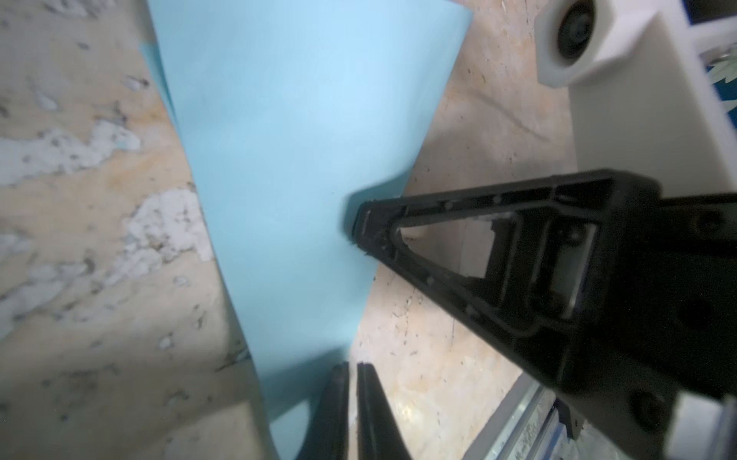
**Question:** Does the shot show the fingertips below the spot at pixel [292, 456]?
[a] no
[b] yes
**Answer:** [a]

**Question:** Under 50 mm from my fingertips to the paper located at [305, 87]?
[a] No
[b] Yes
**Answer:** [a]

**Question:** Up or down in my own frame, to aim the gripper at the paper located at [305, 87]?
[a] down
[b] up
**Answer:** [b]

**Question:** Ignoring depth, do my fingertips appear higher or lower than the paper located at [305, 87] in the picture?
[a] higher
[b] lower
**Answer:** [b]

